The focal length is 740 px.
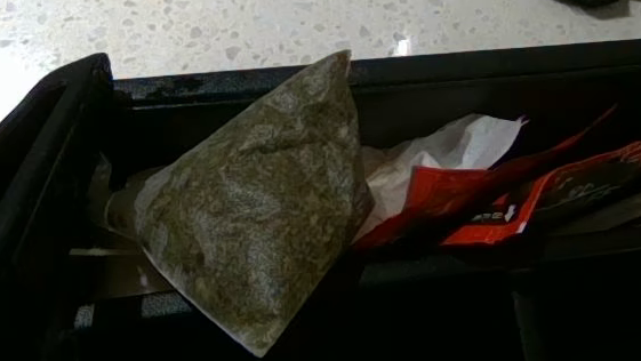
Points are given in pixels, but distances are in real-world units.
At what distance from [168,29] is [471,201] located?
0.147 m

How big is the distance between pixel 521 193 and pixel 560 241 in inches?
0.47

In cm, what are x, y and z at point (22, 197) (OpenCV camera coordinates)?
(-3.7, 0.2, 9.1)

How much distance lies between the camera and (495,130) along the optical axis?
13.9 centimetres

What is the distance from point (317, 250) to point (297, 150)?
0.017m

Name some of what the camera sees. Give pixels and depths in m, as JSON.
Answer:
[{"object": "tea bag", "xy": [254, 209], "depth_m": 0.117}]

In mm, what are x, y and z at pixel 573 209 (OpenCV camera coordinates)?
(47, 5, 138)

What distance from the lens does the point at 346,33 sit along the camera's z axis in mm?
254

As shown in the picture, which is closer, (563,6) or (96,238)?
(96,238)

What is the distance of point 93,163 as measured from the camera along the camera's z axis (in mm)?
115

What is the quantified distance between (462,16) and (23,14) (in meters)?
0.153

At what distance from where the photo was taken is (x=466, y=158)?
0.135m

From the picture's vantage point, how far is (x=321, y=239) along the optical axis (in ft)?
0.383

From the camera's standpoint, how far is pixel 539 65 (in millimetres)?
140

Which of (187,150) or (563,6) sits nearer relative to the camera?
(187,150)

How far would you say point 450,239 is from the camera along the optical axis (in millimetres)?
133

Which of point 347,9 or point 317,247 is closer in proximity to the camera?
point 317,247

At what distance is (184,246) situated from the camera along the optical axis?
11.7cm
